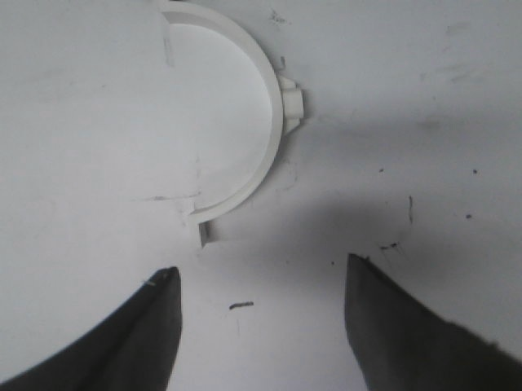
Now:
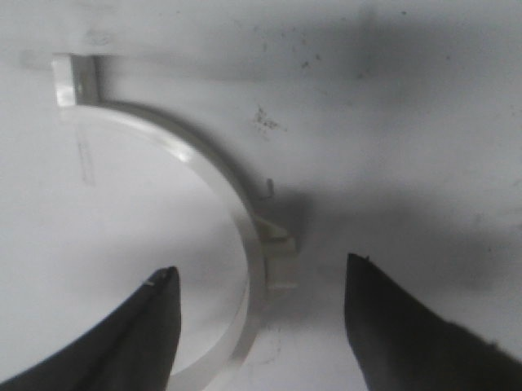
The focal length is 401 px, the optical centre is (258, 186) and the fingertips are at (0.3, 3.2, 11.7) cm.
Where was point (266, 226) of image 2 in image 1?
[282, 81]
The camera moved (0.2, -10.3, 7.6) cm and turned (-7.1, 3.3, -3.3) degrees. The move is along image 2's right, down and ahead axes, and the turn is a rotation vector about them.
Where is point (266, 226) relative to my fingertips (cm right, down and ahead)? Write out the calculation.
In image 1: (282, 81)
Lens distortion: small
Without the rotation = (282, 81) rotated by (7.1, -3.3, 3.3) degrees = (267, 27)
Parallax in y = 27 - 226 = -199 px
Pixels from centre = 27 - 186 = -159 px
Depth = (focal length · move down - pixels from centre · move ahead) / parallax = (401 · (-10.3) - (-159) · 7.6) / (-199) = (-4130.3 - (-1208.4)) / (-199) = -2921.9 / (-199) = 14.7 cm
Right of the camera = (x - centre x) · depth / focal length = (266 - 258) · 14.7 / 401 = 0.3 cm
Down from the camera = (y - centre y) · depth / focal length = (226 - 186) · 14.7 / 401 = 1.5 cm
Offset = (right, down, depth) - fingertips = (0.3, 1.5, 14.7) - (0.3, 3.2, 11.7) = (0.0, -1.7, 3.0) cm
Is that point where the fingertips would close? no
